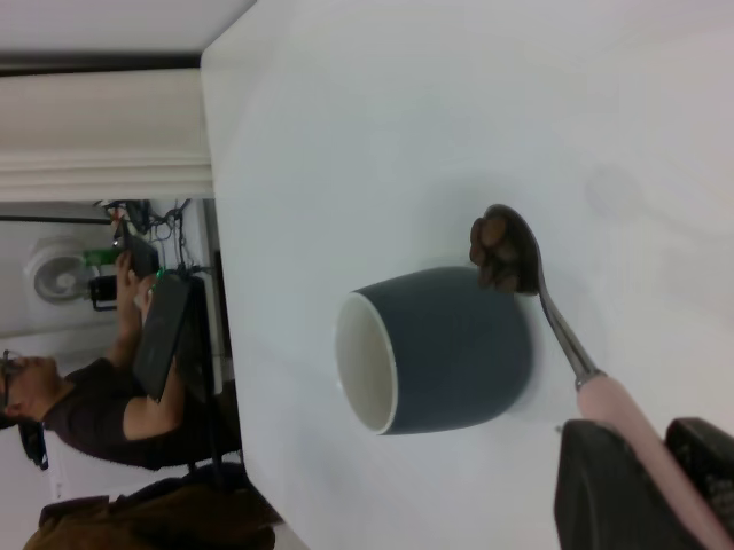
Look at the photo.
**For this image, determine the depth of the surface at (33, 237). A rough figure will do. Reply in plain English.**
Roughly 243 centimetres from the viewpoint.

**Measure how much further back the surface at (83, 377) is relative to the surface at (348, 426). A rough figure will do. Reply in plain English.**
135 centimetres.

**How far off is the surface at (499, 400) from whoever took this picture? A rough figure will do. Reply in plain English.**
About 38 centimetres.

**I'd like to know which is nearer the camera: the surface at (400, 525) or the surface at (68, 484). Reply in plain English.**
The surface at (400, 525) is nearer the lens.

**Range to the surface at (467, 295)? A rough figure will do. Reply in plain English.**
Maybe 37 centimetres.

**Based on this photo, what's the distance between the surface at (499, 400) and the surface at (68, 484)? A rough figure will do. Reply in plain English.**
My estimate is 268 centimetres.

